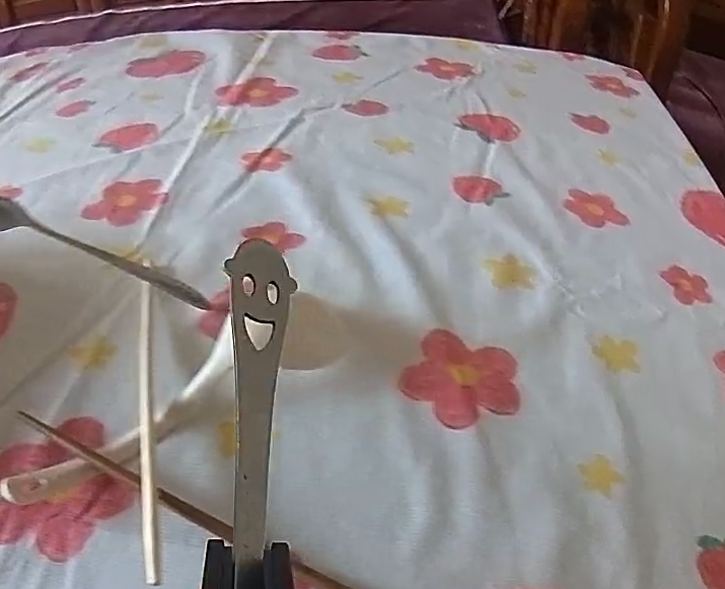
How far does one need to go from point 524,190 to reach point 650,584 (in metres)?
0.264

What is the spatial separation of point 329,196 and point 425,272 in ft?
0.295

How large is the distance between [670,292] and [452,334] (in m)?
0.144

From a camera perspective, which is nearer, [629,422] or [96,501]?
[96,501]

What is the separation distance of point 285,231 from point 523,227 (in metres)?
0.141

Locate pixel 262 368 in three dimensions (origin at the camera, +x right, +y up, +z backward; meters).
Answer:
(-0.021, -0.016, -0.131)

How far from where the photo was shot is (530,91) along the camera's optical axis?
535mm

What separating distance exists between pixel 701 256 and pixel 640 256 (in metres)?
0.052

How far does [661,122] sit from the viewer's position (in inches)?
20.51

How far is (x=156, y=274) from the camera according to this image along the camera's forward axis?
0.315 meters

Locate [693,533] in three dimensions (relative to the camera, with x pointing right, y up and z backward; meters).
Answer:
(0.143, -0.090, -0.221)

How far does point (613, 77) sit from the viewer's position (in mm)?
594

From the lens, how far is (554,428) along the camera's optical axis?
259 millimetres

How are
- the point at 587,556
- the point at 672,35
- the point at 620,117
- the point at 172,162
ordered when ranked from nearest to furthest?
the point at 587,556 < the point at 172,162 < the point at 620,117 < the point at 672,35

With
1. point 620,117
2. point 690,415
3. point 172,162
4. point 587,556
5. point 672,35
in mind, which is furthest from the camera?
point 672,35

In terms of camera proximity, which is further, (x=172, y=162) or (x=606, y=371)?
(x=172, y=162)

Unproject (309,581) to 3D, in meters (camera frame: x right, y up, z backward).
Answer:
(-0.016, -0.100, -0.202)

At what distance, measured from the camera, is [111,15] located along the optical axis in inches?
45.09

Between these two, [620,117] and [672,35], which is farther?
[672,35]

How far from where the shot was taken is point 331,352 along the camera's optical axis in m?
0.286

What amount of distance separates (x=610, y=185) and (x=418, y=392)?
0.812 ft

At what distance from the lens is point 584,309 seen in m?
0.318

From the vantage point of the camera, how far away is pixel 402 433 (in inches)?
9.98
